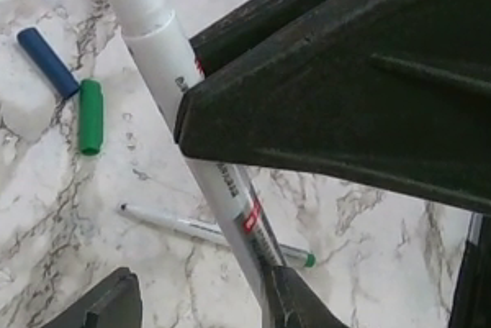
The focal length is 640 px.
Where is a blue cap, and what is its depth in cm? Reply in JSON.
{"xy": [48, 61], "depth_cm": 34.3}
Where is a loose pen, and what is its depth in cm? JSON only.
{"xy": [193, 227], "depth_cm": 35.9}
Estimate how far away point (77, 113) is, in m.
0.35
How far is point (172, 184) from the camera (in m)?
0.37
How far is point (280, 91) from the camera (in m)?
0.11
